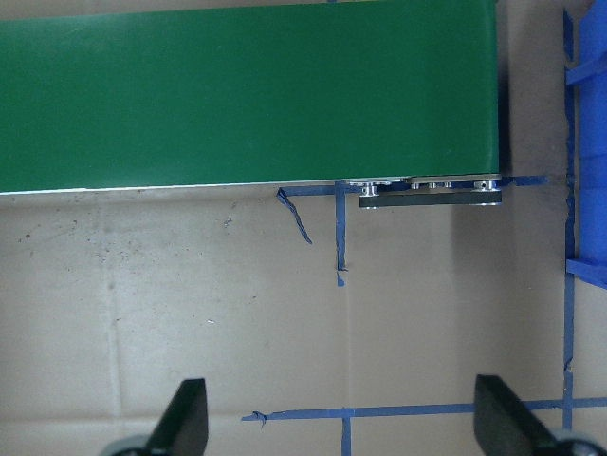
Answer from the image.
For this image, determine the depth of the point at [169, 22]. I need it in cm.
Its depth is about 38.5cm.

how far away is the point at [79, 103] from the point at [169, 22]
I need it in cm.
10.7cm

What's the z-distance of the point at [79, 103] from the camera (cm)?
Around 39.1cm.

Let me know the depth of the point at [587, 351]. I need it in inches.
Roughly 18.6in from the viewpoint.

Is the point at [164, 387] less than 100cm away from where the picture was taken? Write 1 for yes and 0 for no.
1

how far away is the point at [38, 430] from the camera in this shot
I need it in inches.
Around 19.1in.

